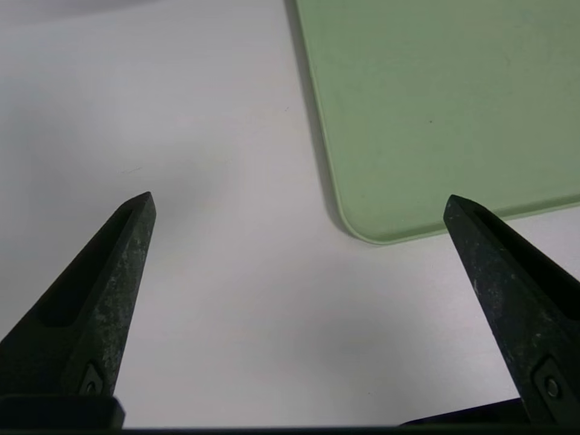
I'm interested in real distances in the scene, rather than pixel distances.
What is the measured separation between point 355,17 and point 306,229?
0.172 metres

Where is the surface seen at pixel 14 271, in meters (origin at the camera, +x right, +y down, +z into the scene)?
(-0.215, 0.042, 0.290)

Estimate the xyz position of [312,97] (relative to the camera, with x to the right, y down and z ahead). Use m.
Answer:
(0.017, -0.094, 0.308)

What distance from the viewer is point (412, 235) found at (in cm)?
30.2

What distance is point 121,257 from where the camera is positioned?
94 millimetres

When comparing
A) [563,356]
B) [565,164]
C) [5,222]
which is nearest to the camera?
[563,356]

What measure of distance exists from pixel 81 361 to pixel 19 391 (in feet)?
0.037

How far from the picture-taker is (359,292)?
30.7 centimetres

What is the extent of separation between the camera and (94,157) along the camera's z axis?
0.973 feet

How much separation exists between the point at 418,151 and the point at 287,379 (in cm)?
20.6

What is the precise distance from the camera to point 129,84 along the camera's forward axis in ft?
0.983

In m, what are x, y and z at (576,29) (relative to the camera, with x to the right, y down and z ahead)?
(0.228, -0.150, 0.321)

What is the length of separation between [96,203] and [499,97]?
0.329 metres

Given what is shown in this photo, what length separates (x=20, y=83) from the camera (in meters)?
0.294

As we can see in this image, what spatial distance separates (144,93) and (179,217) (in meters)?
0.102

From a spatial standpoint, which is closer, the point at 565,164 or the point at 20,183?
the point at 20,183

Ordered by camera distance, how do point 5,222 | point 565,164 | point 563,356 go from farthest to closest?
point 565,164 → point 5,222 → point 563,356

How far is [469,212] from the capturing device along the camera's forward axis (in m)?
0.115

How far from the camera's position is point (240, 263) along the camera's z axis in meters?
0.302

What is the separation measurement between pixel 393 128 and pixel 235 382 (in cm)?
23.4

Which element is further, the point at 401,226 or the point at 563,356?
the point at 401,226

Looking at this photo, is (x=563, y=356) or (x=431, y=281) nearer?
(x=563, y=356)

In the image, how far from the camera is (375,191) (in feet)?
1.012
